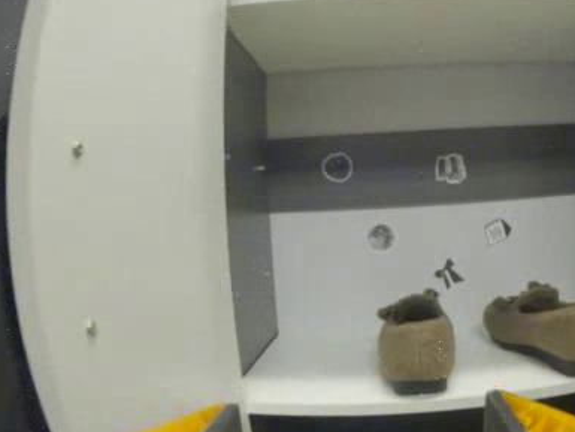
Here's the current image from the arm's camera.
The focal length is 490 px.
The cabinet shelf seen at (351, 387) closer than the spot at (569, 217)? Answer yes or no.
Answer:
yes
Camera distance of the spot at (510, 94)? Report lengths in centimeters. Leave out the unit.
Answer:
66.6
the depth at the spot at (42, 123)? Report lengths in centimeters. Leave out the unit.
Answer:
20.5
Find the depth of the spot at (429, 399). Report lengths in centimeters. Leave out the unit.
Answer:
44.7
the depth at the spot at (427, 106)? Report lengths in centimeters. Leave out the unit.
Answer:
68.4
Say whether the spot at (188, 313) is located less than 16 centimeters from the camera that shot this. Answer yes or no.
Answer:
no
